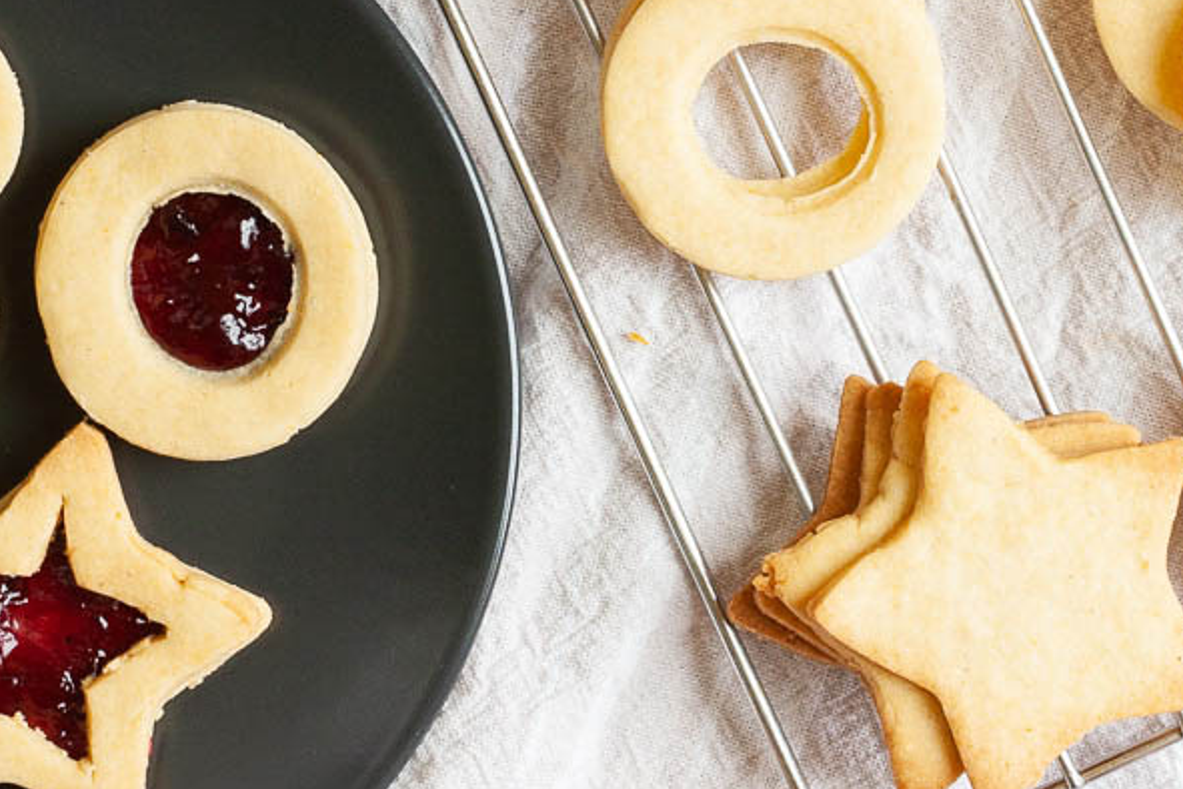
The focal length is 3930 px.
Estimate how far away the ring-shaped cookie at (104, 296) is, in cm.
70.4
